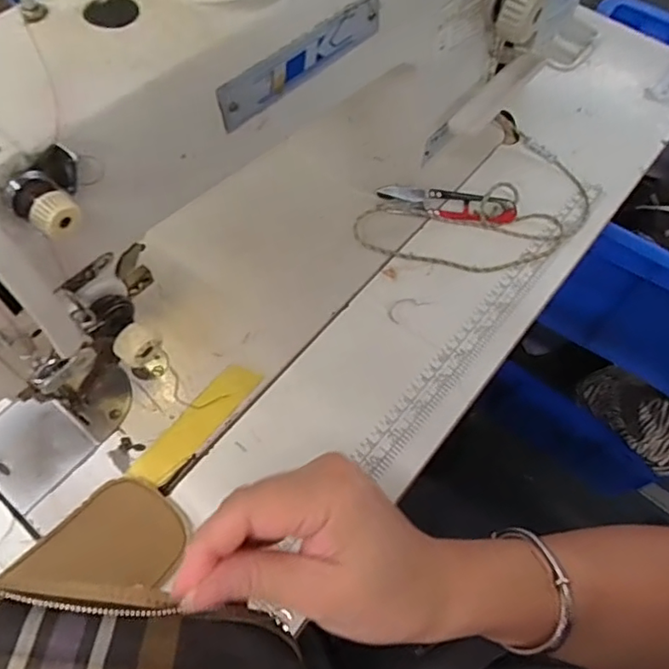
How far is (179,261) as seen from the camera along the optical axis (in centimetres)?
43.4

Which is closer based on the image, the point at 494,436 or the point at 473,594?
the point at 473,594

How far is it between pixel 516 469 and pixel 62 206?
39.65 inches

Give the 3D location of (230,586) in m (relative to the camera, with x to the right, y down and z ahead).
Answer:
(-0.043, 0.104, 0.248)

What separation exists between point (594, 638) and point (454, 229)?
11.17 inches

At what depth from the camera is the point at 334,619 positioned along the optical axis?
0.824 feet

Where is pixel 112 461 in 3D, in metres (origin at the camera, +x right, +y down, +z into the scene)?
(-0.139, 0.079, 0.371)

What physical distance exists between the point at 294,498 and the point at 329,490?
0.015m

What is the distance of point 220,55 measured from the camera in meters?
0.240

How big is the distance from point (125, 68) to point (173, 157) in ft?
0.135

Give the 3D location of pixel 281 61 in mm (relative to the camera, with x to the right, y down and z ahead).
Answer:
(-25, -126, 266)

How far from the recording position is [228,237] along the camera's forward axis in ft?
1.444

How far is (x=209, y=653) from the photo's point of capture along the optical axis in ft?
0.812

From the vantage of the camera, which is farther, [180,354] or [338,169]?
[338,169]

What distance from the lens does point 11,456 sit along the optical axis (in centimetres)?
37.1

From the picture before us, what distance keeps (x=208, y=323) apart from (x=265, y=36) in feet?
0.704

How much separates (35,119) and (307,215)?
0.257 metres

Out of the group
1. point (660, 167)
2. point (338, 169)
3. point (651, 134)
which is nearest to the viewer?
point (338, 169)

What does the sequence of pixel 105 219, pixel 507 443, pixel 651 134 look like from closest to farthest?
1. pixel 105 219
2. pixel 651 134
3. pixel 507 443

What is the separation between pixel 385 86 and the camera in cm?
38.6

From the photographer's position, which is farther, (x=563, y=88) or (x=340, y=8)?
(x=563, y=88)

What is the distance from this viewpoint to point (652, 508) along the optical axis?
97.9 cm

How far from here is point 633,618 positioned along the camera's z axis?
1.016 feet
